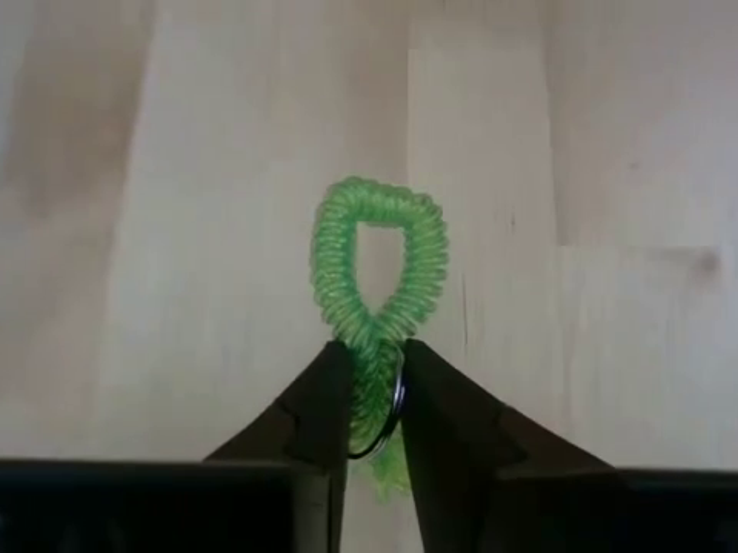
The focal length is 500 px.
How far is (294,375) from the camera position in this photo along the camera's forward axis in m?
0.16

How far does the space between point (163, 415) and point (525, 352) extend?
0.12 m

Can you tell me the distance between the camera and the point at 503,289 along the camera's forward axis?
0.552ft

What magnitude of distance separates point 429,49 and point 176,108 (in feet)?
0.31

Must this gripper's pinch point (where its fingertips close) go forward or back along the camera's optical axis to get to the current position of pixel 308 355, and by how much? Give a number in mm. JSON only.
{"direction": "forward", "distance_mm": 48}

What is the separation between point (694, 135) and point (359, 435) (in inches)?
6.20

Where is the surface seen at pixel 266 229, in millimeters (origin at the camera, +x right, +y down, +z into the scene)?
(-35, -16, 168)

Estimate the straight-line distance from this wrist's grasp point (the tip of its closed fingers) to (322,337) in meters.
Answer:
0.05

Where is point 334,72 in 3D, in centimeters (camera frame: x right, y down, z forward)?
(-1.3, -7.5, 18.3)

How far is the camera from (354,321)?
0.374ft

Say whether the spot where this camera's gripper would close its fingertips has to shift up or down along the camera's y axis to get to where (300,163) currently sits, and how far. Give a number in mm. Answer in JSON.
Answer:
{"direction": "up", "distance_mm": 60}

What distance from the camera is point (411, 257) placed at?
12.4 cm

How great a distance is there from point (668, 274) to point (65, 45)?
23.1 cm

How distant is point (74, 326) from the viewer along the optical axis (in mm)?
157

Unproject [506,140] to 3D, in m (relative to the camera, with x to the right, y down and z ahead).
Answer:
(0.048, -0.048, 0.180)

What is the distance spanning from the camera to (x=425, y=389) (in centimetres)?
8.1

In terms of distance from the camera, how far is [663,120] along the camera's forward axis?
18.2cm

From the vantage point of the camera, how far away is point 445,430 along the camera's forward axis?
7.1cm

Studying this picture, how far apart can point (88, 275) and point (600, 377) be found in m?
0.17

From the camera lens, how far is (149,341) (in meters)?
0.16

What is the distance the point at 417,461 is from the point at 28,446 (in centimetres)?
13.5

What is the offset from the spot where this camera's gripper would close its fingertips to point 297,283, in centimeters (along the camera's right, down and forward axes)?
(-2.4, -1.8, 5.4)
